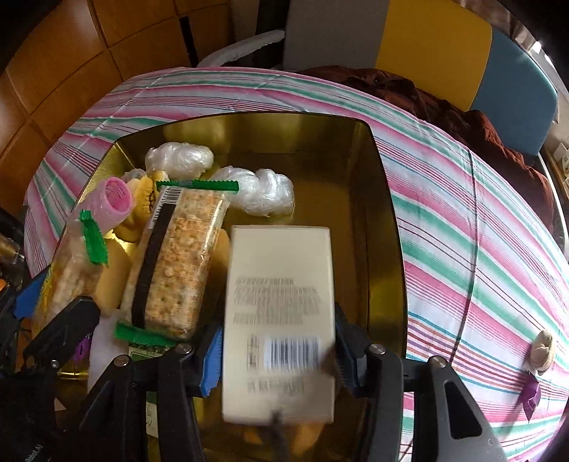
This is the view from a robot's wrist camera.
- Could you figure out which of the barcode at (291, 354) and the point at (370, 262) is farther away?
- The point at (370, 262).
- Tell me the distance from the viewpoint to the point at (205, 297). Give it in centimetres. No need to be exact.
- 12 centimetres or so.
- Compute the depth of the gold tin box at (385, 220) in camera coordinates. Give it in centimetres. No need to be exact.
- Somewhere near 13 centimetres.
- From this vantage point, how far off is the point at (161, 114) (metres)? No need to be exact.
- 0.27 metres from the camera.
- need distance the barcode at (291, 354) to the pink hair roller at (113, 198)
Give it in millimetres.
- 156 millimetres or so.
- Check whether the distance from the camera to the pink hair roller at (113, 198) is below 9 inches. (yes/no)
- yes
